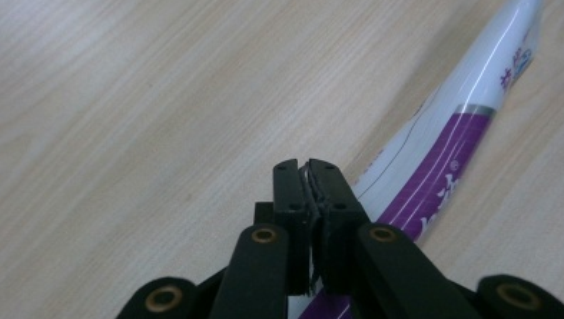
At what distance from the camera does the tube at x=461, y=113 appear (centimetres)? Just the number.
12.5
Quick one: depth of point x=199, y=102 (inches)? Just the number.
6.2
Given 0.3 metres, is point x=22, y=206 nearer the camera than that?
yes
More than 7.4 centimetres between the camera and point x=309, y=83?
yes
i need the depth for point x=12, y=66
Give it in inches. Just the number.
6.9
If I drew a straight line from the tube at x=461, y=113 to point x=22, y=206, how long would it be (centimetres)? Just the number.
20.5
